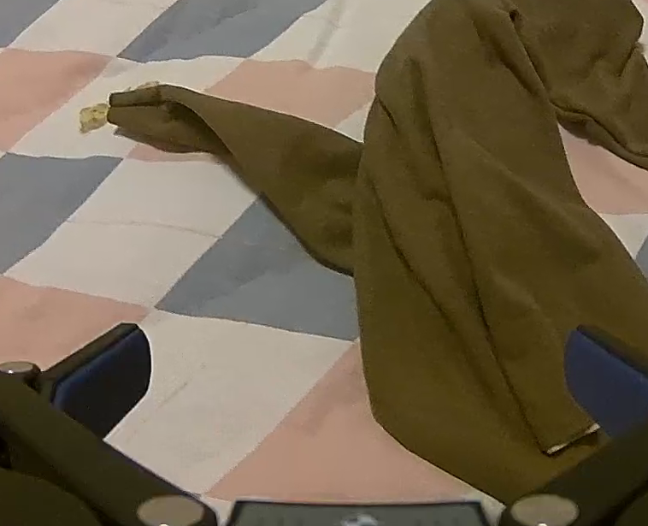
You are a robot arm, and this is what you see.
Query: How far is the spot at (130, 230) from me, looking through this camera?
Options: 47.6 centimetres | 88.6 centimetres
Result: 47.6 centimetres
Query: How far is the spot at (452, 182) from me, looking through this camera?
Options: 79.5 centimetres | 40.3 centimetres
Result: 40.3 centimetres
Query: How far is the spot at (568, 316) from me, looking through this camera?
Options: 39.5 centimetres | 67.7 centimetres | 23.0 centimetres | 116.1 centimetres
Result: 39.5 centimetres
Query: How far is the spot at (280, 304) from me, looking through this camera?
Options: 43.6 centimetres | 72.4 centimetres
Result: 43.6 centimetres
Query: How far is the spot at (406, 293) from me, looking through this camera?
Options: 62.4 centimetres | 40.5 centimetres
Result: 40.5 centimetres
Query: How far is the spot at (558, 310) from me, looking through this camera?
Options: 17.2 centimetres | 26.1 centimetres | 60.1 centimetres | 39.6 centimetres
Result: 39.6 centimetres
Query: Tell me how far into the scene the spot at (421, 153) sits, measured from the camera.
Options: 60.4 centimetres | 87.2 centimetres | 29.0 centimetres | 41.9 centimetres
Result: 41.9 centimetres
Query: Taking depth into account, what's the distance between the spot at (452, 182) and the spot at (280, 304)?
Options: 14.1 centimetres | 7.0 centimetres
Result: 14.1 centimetres
